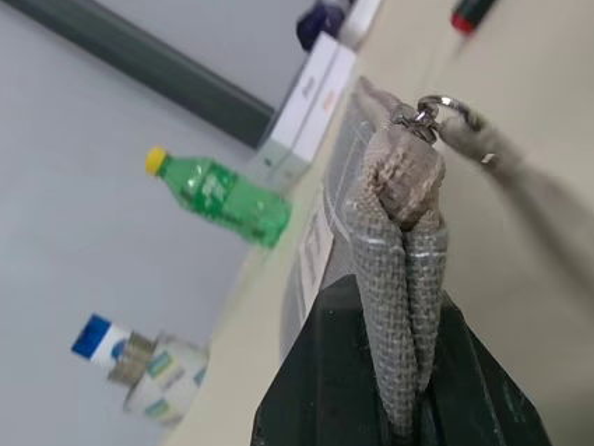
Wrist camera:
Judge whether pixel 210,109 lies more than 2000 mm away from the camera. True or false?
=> False
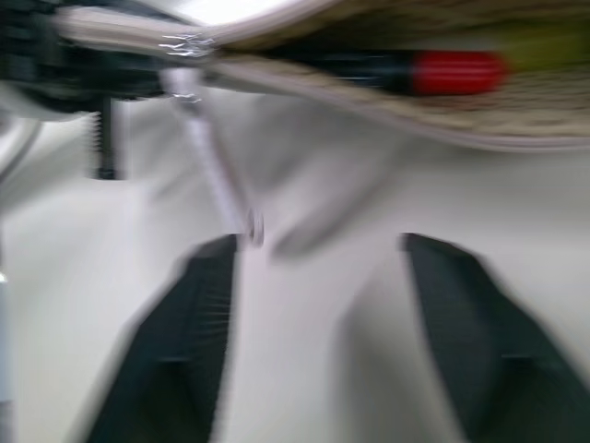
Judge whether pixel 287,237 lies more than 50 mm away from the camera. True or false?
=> True
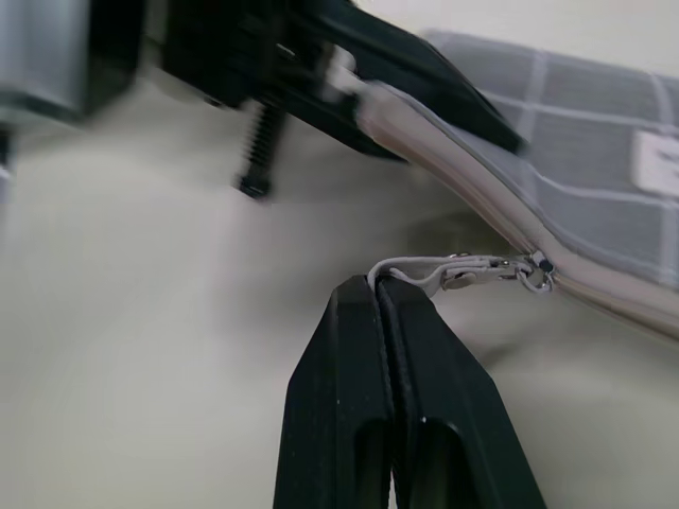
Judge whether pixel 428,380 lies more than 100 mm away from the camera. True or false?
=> False
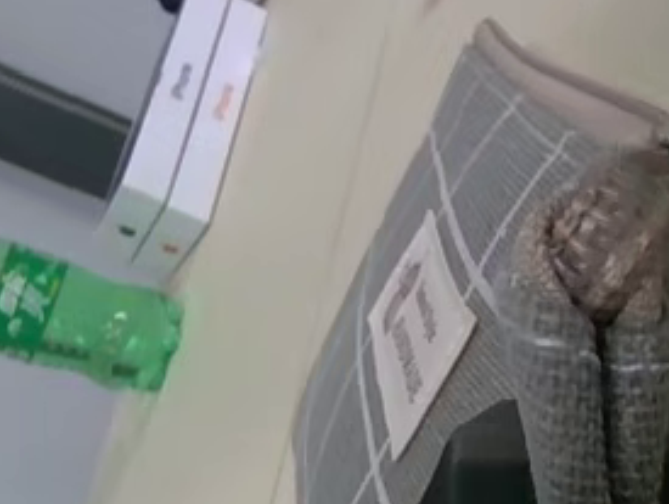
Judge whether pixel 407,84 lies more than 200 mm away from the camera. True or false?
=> True
